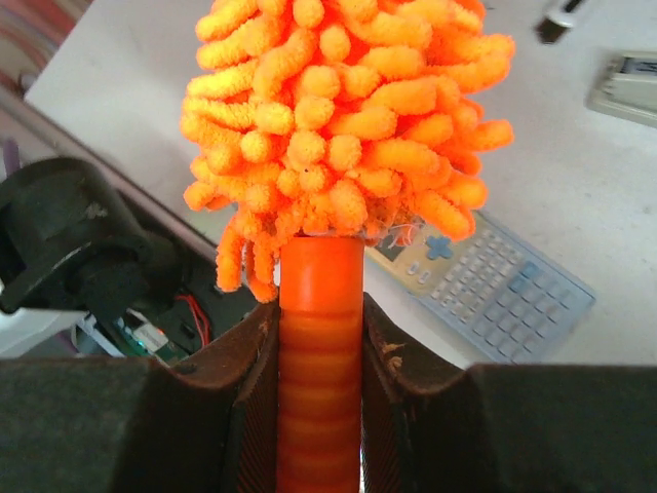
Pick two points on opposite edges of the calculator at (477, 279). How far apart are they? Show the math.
Real span ≈ 8.0 cm
Endpoints: (444, 322), (513, 234)
Span in pixels = √((513 − 444)² + (322 − 234)²) = 112 px
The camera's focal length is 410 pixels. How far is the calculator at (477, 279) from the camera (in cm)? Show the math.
Depth = focal length × real span ÷ span in pixels = 410 × 8.0 ÷ 112 = 29.3 cm
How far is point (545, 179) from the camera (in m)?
0.305
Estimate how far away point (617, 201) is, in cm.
29.3
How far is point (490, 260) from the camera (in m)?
0.288
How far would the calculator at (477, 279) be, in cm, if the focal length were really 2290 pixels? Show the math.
Depth = focal length × real span ÷ span in pixels = 2290 × 8.0 ÷ 112 = 163.6 cm
